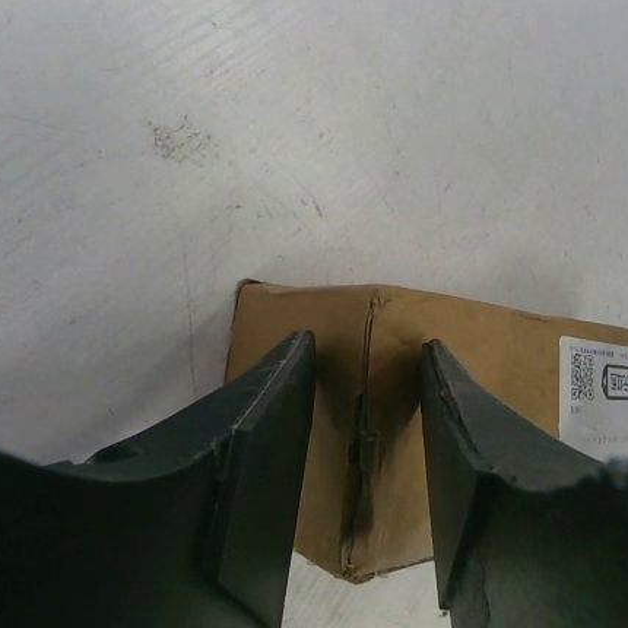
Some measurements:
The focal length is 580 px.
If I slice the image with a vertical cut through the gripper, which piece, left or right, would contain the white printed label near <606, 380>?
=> right
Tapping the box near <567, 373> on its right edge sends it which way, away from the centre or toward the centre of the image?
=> toward the centre
